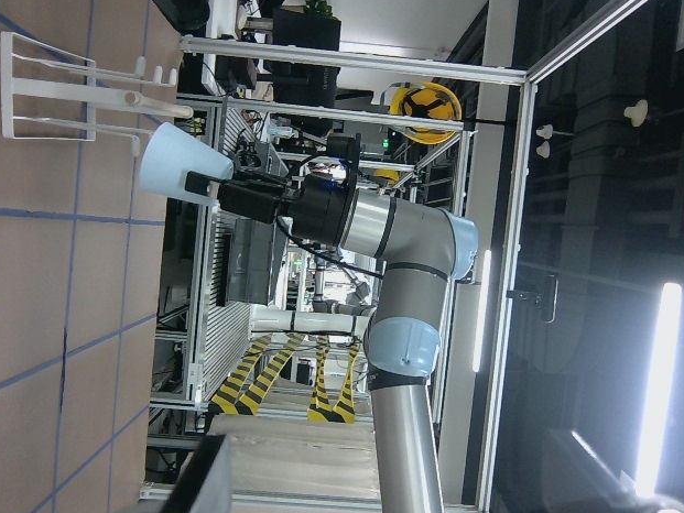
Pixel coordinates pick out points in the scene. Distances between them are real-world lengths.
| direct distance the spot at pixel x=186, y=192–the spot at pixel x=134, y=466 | 40.3 inches. |
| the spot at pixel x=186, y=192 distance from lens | 19.6 inches. |
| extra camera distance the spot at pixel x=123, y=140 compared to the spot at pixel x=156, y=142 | 22.2 inches. |
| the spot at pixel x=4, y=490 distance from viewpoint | 28.9 inches. |
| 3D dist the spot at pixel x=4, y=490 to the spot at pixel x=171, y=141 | 23.5 inches. |
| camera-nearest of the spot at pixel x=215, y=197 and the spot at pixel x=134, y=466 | The spot at pixel x=215, y=197. |
